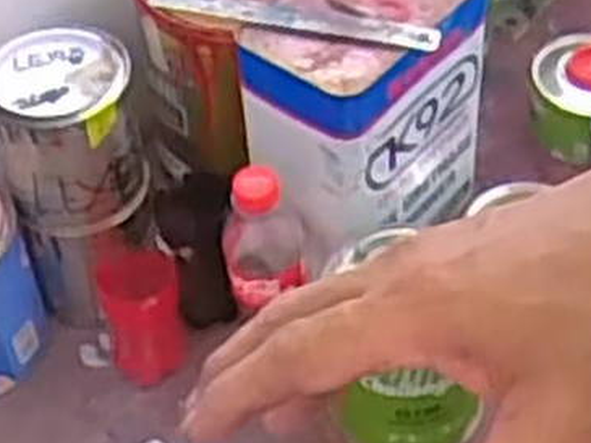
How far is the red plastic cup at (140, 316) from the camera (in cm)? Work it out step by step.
Edge pixels: (129, 247), (152, 386)
Real size ≈ 9.9 cm
Size in the image = √((152 - 129)² + (386 - 247)²) = 141 px
Focal length ≈ 1250 px
Distance from the camera = focal length × real size / size in the image = 1250 × 9.9 / 141 = 87.8 cm
